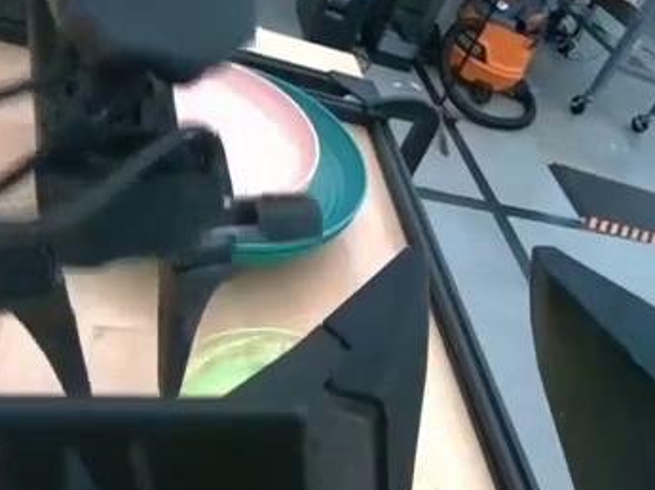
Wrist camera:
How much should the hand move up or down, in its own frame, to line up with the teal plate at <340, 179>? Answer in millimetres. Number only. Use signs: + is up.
-147
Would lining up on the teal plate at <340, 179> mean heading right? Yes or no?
No.
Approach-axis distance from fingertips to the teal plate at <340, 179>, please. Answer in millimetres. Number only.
410
